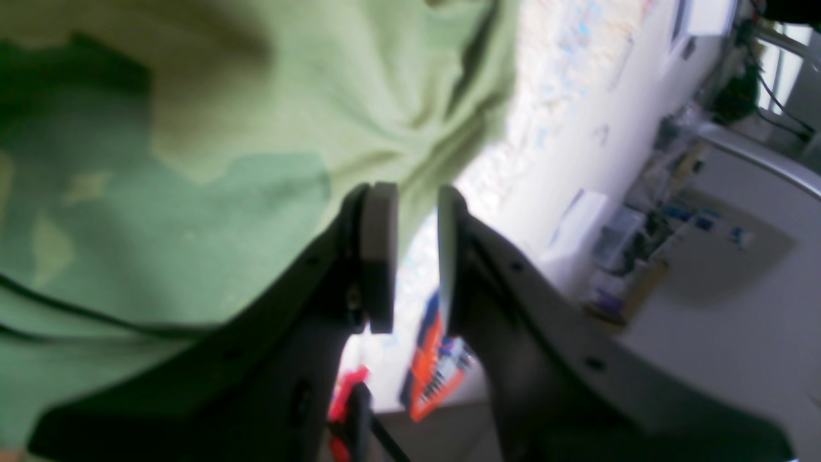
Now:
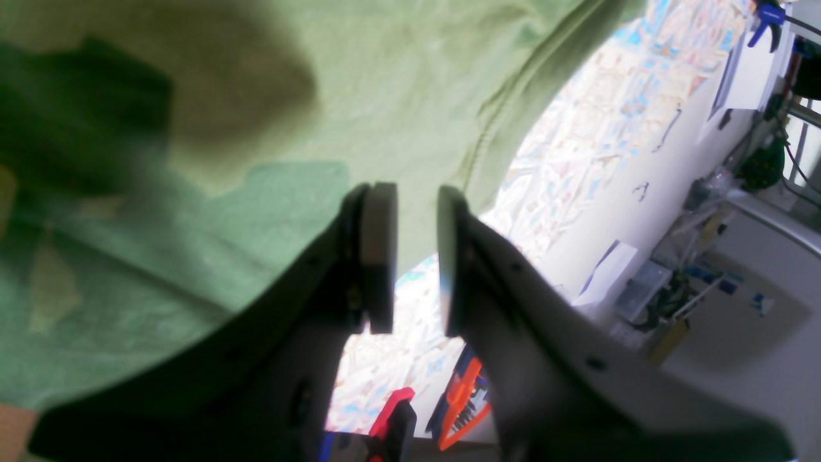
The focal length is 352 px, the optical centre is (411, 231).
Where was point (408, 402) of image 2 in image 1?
[362, 382]
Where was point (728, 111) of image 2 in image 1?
[692, 39]
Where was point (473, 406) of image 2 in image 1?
[440, 375]
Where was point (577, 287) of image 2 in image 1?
[543, 241]
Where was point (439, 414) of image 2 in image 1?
[407, 386]
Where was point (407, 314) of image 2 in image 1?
hidden
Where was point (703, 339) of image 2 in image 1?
[684, 276]
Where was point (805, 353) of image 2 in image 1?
[781, 279]
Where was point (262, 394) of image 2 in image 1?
on the gripper
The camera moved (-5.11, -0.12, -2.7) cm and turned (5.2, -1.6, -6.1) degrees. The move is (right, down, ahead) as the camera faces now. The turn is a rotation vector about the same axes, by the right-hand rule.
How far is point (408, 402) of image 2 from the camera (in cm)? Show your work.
Same point in image 1: (362, 382)
Lens distortion: small
Without the rotation = (362, 382) rotated by (-5.2, 1.6, 6.1) degrees = (352, 415)
Parallax in x = 352 - 408 = -56 px
Pixels from centre = 352 - 411 = -59 px
Depth = (focal length * move right - pixels from centre * move ahead) / parallax = (352 * (-5.11) - (-59) * (-2.7)) / (-56) = (-1798.72 - 159.3) / (-56) = -1958.02 / (-56) = 35.0 cm
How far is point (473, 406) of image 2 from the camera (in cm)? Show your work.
Same point in image 1: (440, 375)
Lens distortion: small
Without the rotation = (440, 375) rotated by (-5.2, 1.6, 6.1) degrees = (433, 417)
Parallax in x = 433 - 473 = -40 px
Pixels from centre = 433 - 411 = 22 px
Depth = (focal length * move right - pixels from centre * move ahead) / parallax = (352 * (-5.11) - 22 * (-2.7)) / (-40) = (-1798.72 - (-59.4)) / (-40) = -1739.32 / (-40) = 43.5 cm
